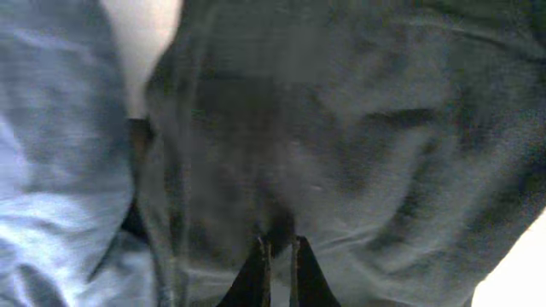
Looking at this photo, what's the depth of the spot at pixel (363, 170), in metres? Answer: Depth: 0.11m.
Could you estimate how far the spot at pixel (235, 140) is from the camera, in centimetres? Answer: 11cm, roughly.
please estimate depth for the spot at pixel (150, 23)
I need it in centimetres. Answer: I'd estimate 10cm.
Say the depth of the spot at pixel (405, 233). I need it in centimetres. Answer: 12cm from the camera.
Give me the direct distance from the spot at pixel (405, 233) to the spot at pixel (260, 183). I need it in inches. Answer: I'd say 3in.
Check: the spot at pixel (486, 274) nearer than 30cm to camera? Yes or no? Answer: yes
